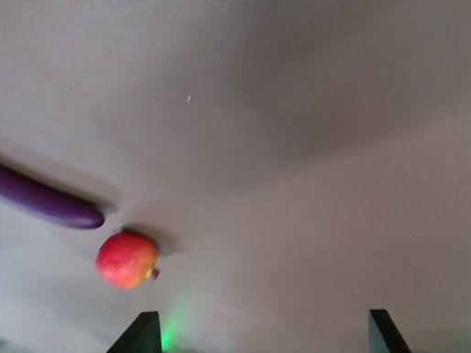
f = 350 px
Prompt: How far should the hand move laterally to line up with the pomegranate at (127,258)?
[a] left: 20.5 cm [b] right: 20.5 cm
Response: a

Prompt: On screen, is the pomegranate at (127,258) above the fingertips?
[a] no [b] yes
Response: b

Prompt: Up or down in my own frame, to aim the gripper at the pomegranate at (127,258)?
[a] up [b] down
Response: b

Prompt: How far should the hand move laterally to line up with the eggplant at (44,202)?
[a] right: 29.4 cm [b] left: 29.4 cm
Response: b

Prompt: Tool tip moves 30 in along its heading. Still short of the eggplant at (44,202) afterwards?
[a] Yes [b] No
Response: b

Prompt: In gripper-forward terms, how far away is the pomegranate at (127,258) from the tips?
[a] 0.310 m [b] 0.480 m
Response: a

